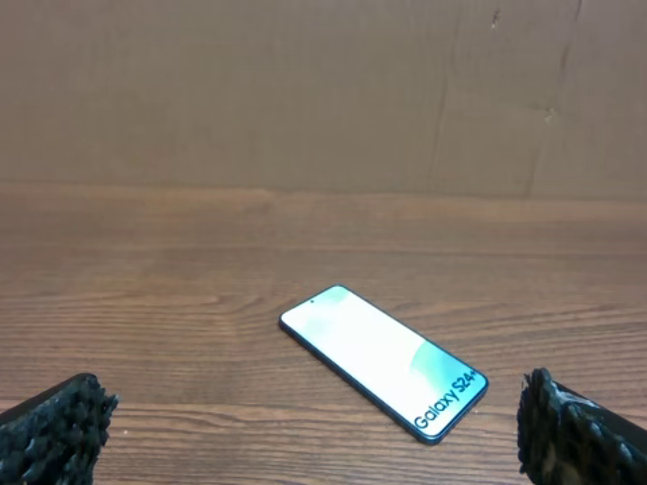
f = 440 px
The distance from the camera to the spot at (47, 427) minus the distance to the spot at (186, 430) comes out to -203 mm.
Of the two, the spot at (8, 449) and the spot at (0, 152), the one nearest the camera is the spot at (8, 449).
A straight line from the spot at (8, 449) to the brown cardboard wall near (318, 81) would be 550 mm long.
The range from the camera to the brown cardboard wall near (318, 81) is 560 mm.
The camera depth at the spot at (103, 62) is 545 mm.
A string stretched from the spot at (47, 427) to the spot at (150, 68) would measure 564 mm.
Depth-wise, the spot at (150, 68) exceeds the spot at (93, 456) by 458 mm.
